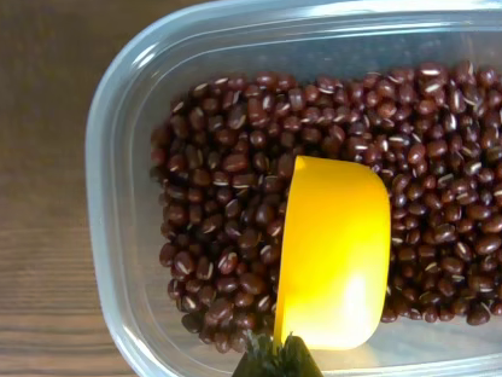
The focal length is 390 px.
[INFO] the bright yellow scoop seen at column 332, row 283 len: 0.057 m.
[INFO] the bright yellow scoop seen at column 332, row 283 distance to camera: 0.108 m.
